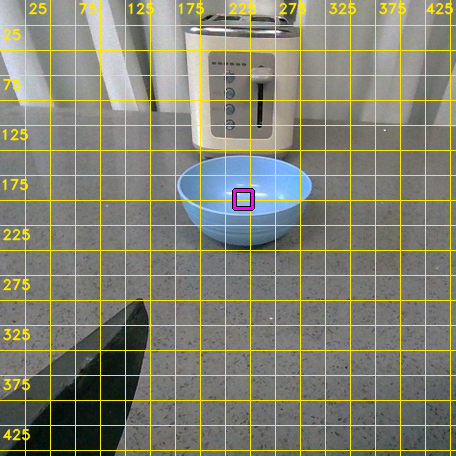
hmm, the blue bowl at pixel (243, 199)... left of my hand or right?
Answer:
left
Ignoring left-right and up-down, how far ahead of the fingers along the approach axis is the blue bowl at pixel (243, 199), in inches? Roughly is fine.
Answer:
13 in
